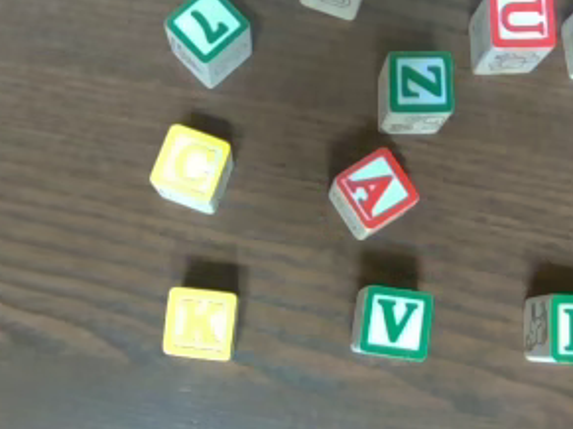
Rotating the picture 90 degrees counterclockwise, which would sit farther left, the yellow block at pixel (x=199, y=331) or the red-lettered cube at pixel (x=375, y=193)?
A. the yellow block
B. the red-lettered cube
B
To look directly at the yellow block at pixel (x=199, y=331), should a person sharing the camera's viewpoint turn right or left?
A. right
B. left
B
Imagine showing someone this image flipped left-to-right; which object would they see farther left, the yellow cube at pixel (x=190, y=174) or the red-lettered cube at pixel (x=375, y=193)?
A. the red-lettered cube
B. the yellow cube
A
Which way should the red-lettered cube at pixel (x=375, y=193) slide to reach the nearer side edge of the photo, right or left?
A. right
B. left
A
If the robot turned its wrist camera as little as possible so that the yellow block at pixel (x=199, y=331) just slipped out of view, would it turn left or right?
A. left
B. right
B
